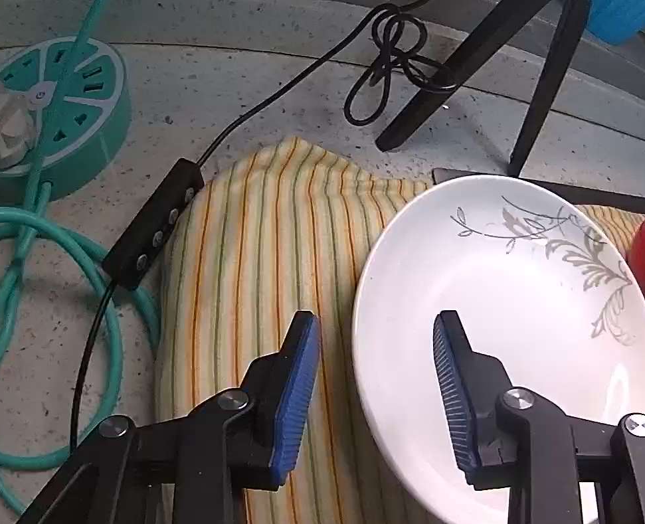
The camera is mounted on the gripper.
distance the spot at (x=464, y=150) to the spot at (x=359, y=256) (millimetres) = 150
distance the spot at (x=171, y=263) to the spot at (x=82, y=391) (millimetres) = 80
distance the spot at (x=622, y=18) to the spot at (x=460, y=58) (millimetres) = 220
